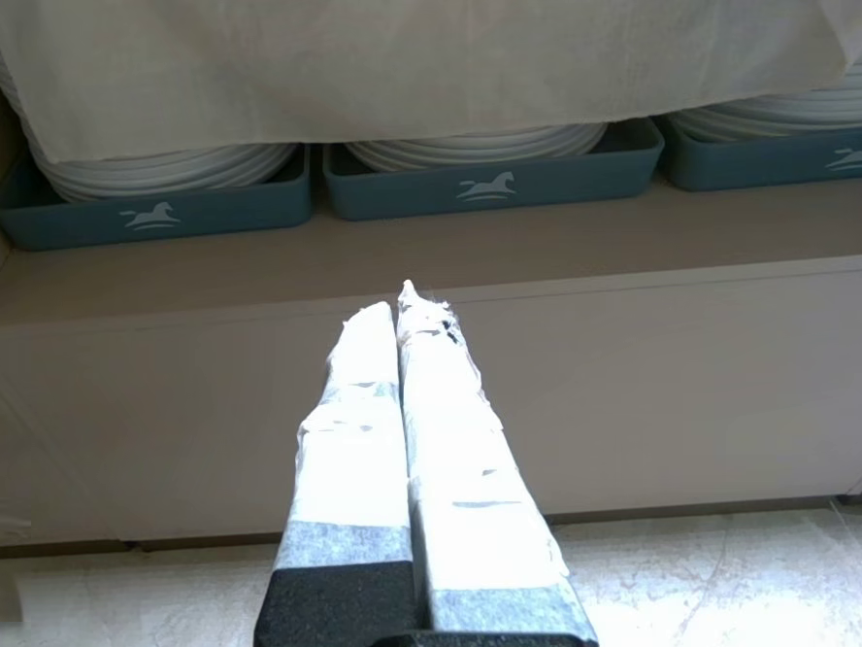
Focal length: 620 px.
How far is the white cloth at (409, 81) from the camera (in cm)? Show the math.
Physical size ≈ 53.1 cm
Endpoints: (14, 81), (831, 81)
Apparent size = 831 − 14 = 817 px
Distance = focal length × physical size ÷ apparent size = 620 × 53.1 ÷ 817 = 40.3 cm
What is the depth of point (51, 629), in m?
0.696
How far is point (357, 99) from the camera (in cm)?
41.3
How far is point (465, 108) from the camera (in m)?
0.423
